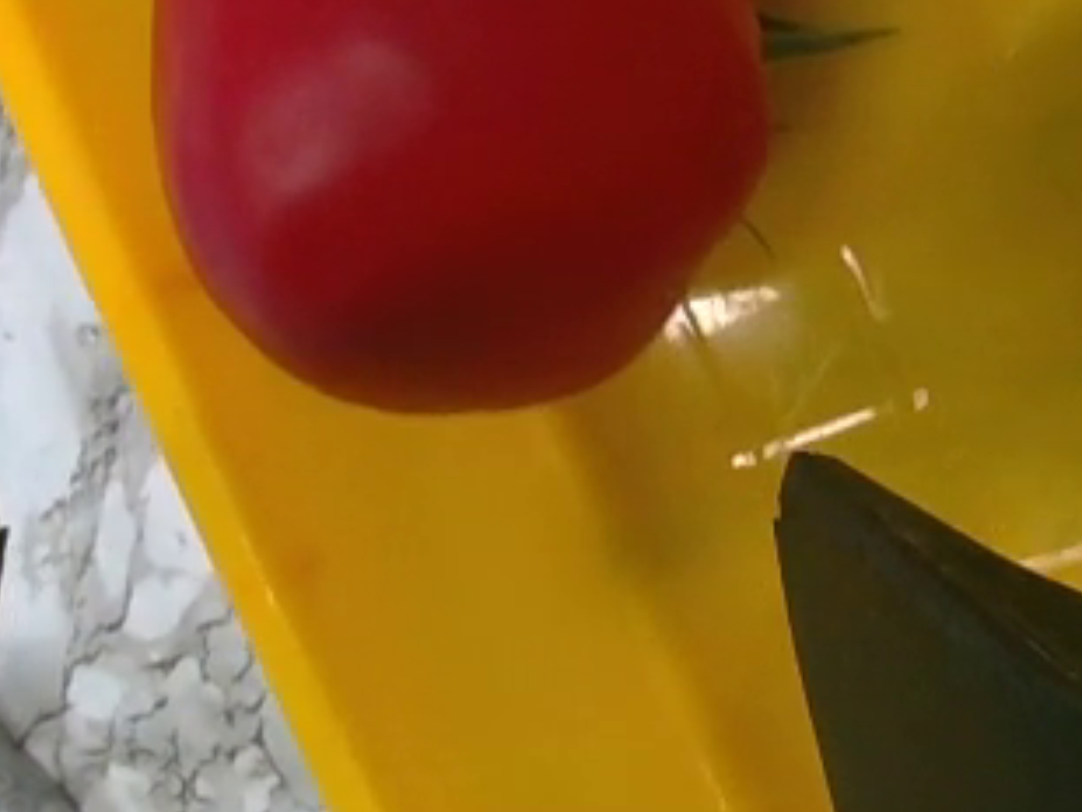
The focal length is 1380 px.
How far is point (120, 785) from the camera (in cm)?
32.1
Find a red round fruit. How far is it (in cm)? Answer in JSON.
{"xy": [456, 82], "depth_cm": 13.0}
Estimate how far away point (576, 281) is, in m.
0.142
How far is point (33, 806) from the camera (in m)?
0.330
